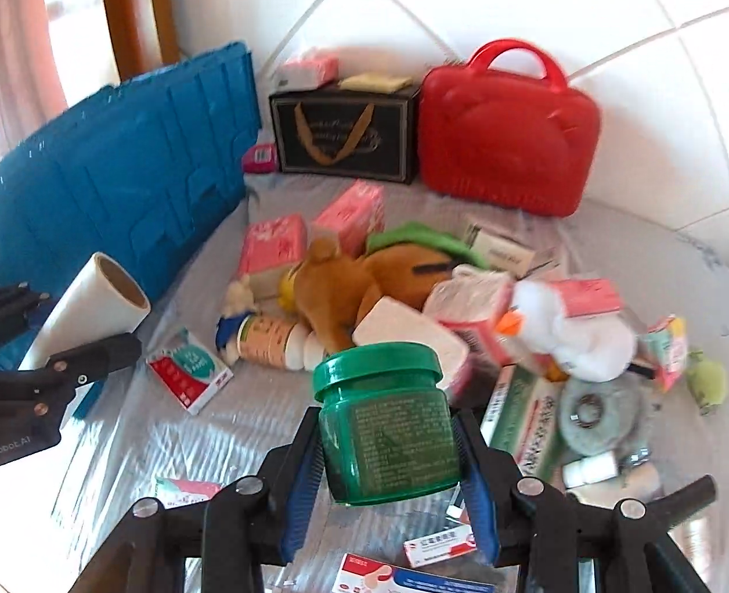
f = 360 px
* **depth diff the spot at (292, 253) - the spot at (259, 452):** 12.8 cm
* **the spot at (149, 92) depth (from camera):** 32.4 cm
* **the spot at (340, 340) vs the spot at (570, 339) closest:** the spot at (570, 339)
* **distance camera to the spot at (585, 384):** 25.5 cm
* **Euclidean the spot at (292, 253)–the spot at (259, 452):** 25.1 cm
* **the spot at (679, 240) depth estimate:** 55.7 cm
* **the spot at (679, 240) → the spot at (585, 384) length:** 63.0 cm
